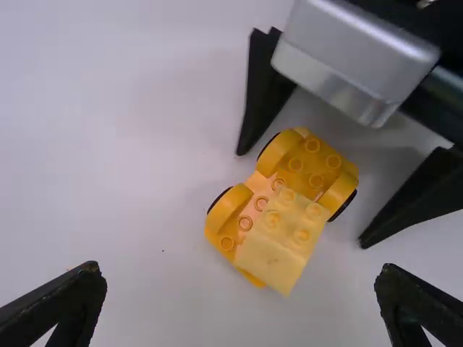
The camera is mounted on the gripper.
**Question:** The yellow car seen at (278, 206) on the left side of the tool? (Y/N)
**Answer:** N

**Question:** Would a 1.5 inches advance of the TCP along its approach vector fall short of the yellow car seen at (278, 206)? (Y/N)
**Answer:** Y

